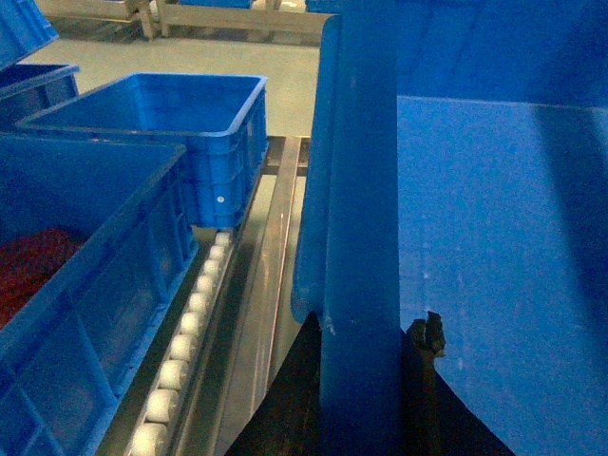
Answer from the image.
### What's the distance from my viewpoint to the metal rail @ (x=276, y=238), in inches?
22 in

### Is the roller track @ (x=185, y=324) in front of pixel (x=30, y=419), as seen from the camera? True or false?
False

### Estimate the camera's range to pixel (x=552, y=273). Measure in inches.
10 in

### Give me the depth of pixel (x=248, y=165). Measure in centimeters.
68 cm

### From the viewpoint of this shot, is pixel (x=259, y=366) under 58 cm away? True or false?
True

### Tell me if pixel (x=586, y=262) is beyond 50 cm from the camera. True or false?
False

